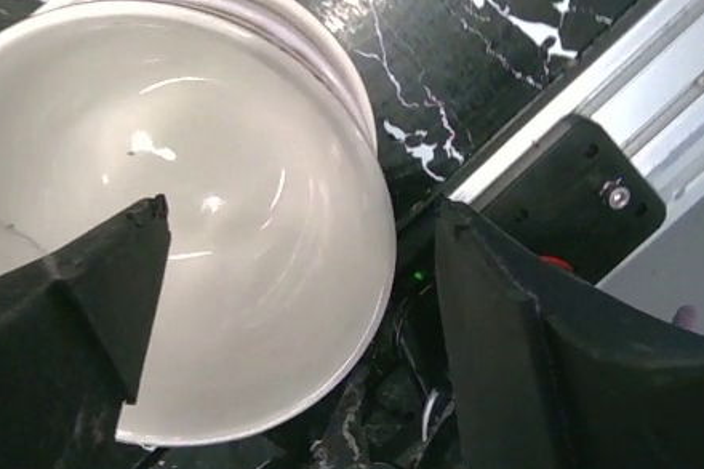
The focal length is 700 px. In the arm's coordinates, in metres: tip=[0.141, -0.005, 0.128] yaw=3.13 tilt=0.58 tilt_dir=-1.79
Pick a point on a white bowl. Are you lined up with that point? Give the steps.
White bowl: at (181, 112)
Going straight down, the gripper lands at: (277, 139)
Error right in the image ≈ -0.028 m
Error up in the image ≈ 0.005 m
Image right, in the arm's axes = (cos(yaw), sin(yaw)) = (cos(3.13), sin(3.13)) = (-1.000, 0.012)
Image up, in the arm's axes = (-sin(yaw), cos(yaw)) = (-0.012, -1.000)
Move = error right × image right + error up × image up = -0.028 × (-1.000, 0.012) + 0.005 × (-0.012, -1.000) = (0.028, -0.005) m
Goal = tip + move = (0.141, -0.005) + (0.028, -0.005) = (0.169, -0.010) m
Distance to move = √(0.028² + (-0.005)²) = 0.028 m
Lined up (within 0.02 m)? 0.028 ≥ 0.02, so no
